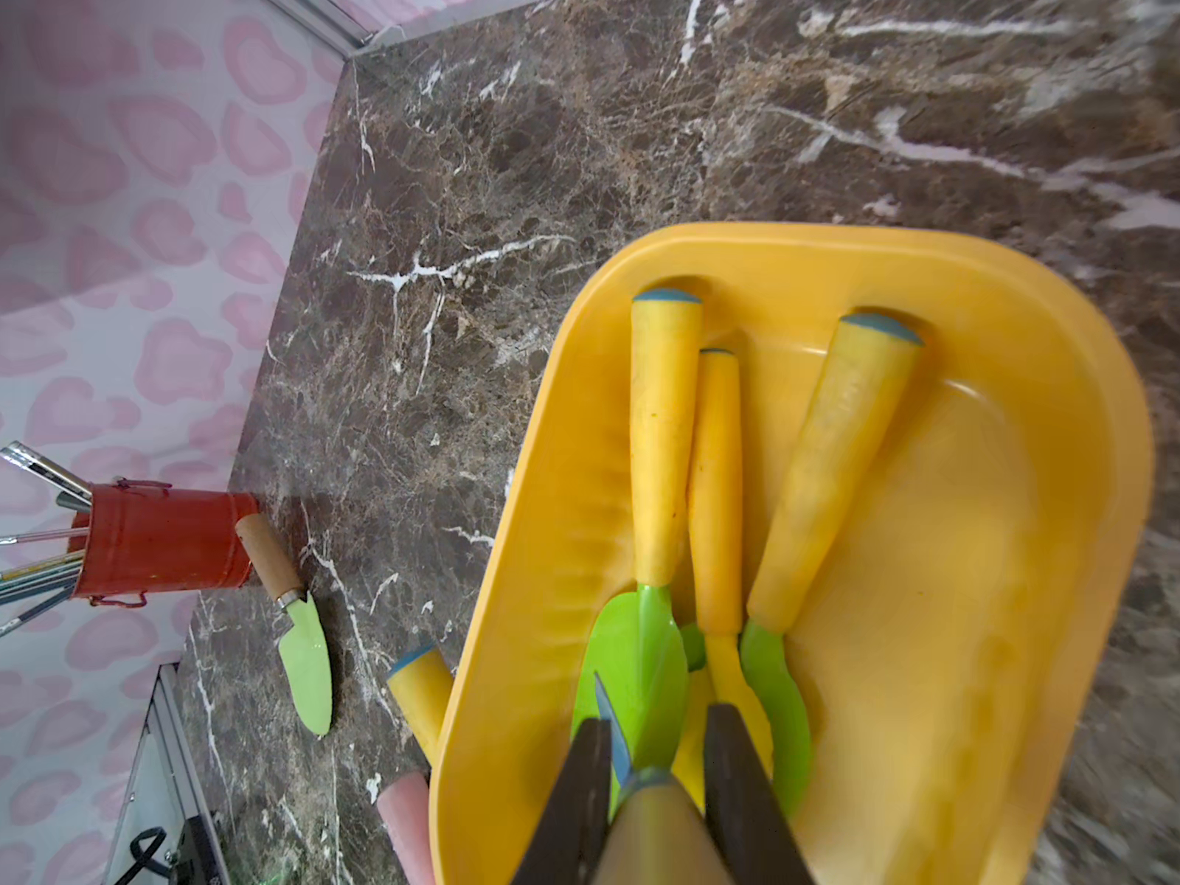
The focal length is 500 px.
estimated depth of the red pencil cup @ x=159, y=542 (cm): 43.8
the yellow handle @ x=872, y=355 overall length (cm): 10.1
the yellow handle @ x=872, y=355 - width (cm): 2.2
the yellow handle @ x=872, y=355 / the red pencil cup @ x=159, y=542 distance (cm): 58.5
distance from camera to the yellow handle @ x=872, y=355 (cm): 14.5
